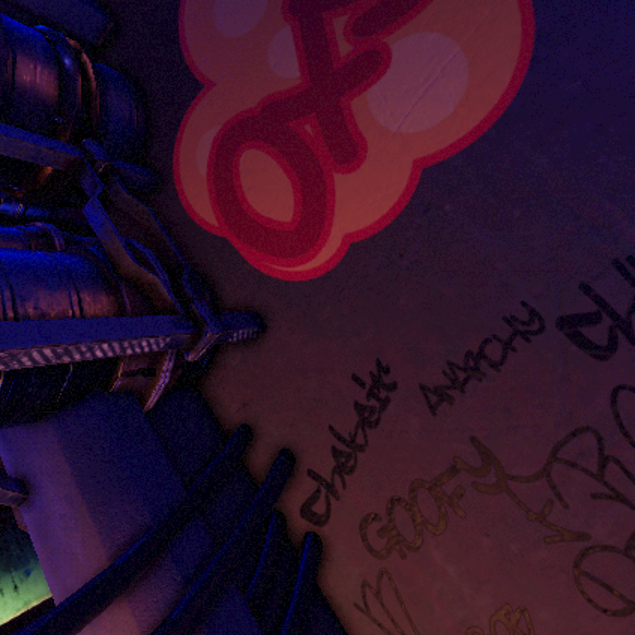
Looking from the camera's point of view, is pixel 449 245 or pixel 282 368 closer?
pixel 449 245

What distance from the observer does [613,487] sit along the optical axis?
3497 mm

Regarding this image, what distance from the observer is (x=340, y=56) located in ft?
13.9

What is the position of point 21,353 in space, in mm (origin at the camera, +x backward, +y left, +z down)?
(-2590, 1616, 185)

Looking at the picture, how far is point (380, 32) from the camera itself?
4.05 meters

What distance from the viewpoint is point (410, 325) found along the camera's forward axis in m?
4.07

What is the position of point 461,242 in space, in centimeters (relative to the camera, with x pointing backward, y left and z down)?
(-384, -114, -62)

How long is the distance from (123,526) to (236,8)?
4.94 m

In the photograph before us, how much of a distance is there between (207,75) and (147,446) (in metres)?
3.83

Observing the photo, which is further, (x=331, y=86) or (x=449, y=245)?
(x=331, y=86)

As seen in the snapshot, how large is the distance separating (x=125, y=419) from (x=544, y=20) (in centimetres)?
447

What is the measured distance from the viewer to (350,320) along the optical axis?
14.1 ft

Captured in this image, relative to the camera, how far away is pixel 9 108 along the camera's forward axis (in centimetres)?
404

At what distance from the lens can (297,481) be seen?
4.61m

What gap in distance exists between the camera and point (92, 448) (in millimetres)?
3615

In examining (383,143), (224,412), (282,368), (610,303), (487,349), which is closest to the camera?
(610,303)

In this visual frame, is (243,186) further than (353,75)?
Yes

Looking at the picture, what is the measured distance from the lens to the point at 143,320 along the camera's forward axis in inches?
135

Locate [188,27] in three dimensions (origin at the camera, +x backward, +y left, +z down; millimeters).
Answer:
(-5065, 1485, -3336)

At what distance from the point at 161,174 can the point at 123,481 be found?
334cm

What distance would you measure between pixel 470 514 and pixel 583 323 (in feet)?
5.44

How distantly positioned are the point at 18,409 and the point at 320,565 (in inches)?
112

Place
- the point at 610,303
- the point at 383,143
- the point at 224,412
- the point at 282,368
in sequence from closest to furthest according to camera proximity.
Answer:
the point at 610,303 < the point at 383,143 < the point at 282,368 < the point at 224,412
